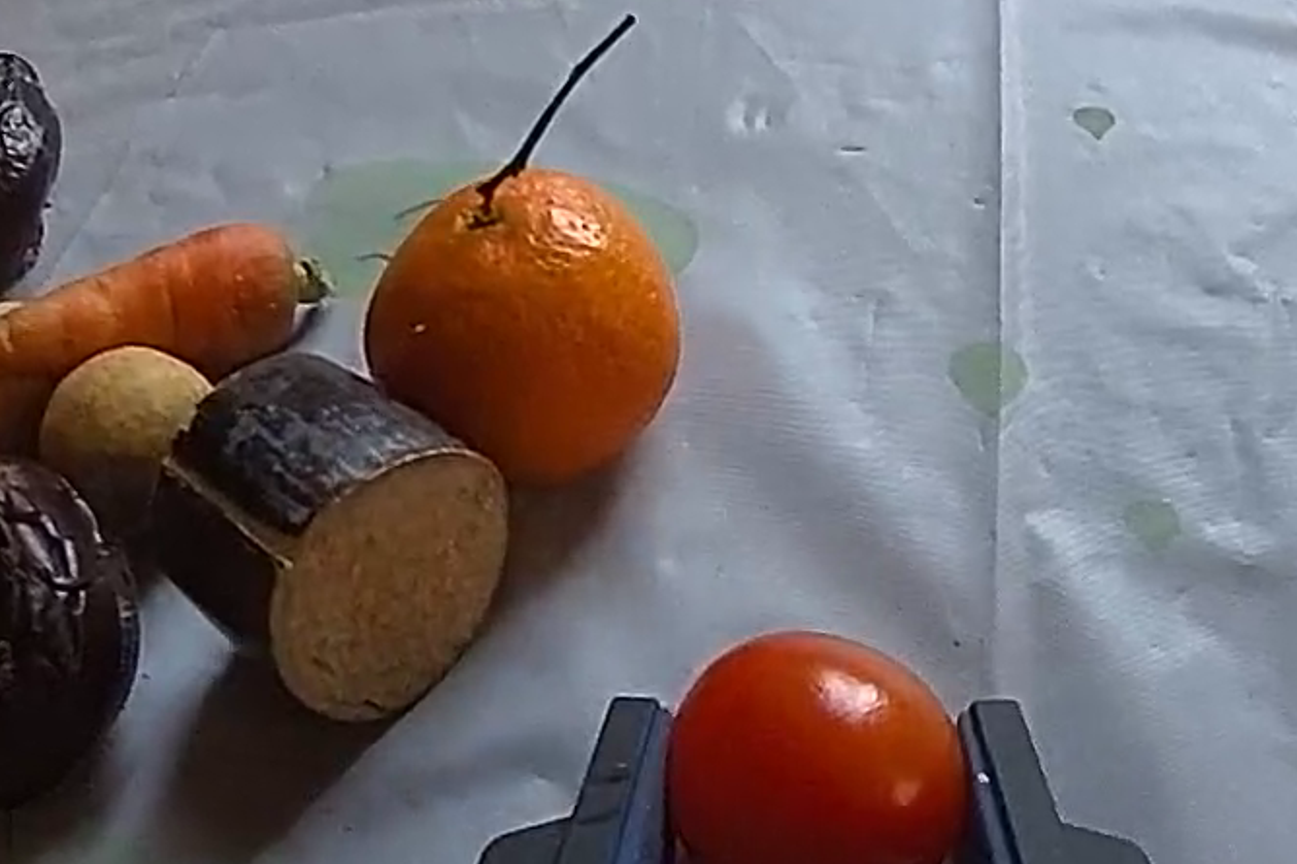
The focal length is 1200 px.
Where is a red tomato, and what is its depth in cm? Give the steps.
Location: (814, 779)
Edge pixels: (668, 780), (965, 780)
Span in the image = 965 - 668 = 297 px
Actual span ~ 2.8 cm
Distance from the camera = focal length * actual span / span in the image = 1200 * 2.8 / 297 = 11.3 cm
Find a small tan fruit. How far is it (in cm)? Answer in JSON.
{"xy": [117, 412], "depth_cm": 13.7}
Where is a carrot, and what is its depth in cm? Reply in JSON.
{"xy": [138, 311], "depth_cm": 15.0}
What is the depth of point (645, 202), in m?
0.188
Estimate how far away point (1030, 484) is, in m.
0.152
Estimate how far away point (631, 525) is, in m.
0.150
